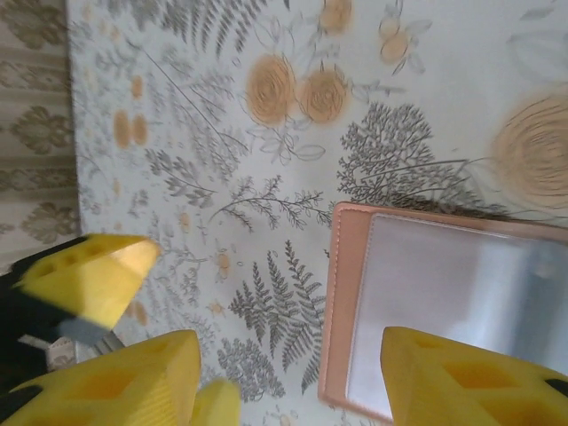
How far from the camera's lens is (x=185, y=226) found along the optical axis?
0.30 meters

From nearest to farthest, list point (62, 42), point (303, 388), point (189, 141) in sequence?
point (303, 388) < point (189, 141) < point (62, 42)

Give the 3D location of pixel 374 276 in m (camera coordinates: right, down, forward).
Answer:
(0.037, 0.027, 0.146)

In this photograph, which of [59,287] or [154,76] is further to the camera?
[154,76]

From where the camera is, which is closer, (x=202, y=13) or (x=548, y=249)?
(x=548, y=249)

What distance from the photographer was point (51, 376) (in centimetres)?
6.8

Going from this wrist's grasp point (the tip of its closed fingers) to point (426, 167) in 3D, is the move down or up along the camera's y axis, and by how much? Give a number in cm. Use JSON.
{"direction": "up", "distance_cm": 5.6}

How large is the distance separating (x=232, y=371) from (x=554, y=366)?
0.22 metres

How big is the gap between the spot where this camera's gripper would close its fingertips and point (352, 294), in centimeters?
6.5

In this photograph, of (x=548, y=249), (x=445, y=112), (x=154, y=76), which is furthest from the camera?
(x=154, y=76)

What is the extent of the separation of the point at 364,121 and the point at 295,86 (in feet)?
0.16

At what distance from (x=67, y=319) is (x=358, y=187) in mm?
170

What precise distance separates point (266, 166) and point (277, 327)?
0.11m

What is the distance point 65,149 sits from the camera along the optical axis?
1.702ft

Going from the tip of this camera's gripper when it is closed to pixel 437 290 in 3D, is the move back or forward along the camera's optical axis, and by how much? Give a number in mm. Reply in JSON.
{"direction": "forward", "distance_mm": 44}

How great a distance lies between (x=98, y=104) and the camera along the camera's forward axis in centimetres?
38.8

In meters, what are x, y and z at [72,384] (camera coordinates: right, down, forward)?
(-0.040, 0.032, 0.064)

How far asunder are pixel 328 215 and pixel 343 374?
81 millimetres

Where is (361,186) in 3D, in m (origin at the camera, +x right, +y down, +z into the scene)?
(0.038, -0.013, 0.176)

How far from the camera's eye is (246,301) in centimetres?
25.4

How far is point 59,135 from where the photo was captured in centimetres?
50.8

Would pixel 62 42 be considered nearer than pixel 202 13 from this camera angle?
No

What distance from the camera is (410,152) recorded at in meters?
0.16

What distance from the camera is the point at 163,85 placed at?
289 millimetres

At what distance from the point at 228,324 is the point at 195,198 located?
4.09 inches

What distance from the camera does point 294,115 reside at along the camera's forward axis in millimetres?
199

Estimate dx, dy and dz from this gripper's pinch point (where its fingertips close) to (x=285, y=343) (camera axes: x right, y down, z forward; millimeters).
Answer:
(-2, 52, 139)
